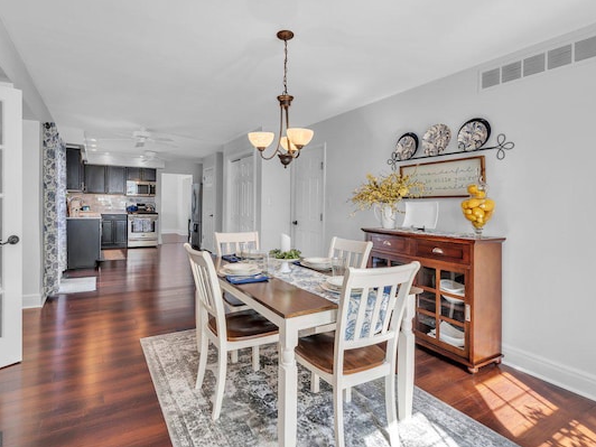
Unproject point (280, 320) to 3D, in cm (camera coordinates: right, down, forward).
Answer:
(-8, 44, 156)

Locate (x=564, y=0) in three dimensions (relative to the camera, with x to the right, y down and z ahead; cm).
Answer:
(156, -132, 205)

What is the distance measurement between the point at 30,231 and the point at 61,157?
5.94ft

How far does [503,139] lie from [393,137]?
3.69ft

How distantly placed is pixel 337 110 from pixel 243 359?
10.2ft

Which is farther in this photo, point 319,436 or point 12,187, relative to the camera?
point 12,187

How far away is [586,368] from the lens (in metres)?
2.36

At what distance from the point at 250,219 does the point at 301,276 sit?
3.70m

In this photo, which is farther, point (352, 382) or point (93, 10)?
point (93, 10)

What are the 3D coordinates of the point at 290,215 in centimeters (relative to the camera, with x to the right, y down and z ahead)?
(-13, -13, 541)

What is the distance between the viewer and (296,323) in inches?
60.8

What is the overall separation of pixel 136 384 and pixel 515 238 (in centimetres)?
297

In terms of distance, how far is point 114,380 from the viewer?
2.29 m

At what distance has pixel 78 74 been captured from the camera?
316cm

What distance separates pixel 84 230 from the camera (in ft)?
19.8

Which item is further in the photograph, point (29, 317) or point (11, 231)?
point (29, 317)

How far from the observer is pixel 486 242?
2595 mm

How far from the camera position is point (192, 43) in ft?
8.32

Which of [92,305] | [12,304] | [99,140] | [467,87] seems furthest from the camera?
[99,140]

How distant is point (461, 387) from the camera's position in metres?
2.36

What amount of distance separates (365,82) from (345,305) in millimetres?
2585

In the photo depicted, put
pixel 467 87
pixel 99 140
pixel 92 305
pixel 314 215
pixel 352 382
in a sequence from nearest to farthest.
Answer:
pixel 352 382 → pixel 467 87 → pixel 92 305 → pixel 314 215 → pixel 99 140

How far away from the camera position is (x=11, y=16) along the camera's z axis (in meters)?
2.15
